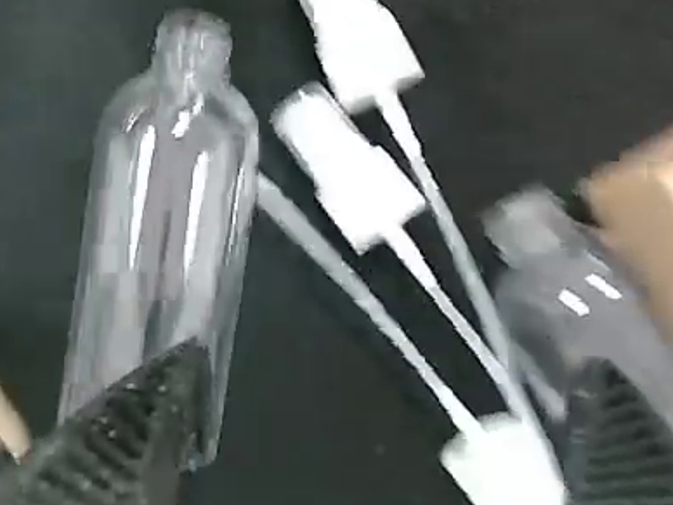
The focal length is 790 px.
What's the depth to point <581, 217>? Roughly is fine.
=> About 23 cm.
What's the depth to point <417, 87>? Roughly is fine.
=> About 23 cm.
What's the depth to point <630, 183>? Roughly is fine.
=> About 19 cm.
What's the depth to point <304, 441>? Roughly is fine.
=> About 23 cm.
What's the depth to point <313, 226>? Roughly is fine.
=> About 23 cm.
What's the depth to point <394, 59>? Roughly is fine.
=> About 22 cm.
